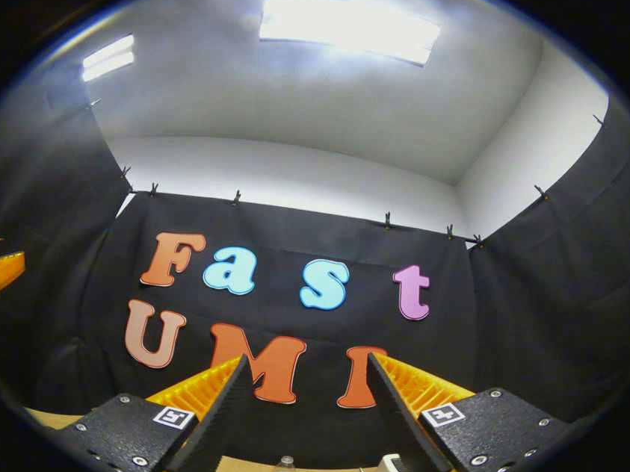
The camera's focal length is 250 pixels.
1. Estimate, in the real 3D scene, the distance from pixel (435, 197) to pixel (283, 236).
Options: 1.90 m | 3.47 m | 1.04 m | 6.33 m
1.90 m
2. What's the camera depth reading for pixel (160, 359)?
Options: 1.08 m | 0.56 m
0.56 m
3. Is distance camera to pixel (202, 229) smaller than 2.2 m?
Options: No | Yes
Yes
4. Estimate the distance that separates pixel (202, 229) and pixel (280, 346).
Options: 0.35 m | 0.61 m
0.61 m
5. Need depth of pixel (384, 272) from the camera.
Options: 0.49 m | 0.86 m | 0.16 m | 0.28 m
0.86 m
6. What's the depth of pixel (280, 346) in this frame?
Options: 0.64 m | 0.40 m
0.64 m
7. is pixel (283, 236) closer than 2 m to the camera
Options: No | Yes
Yes
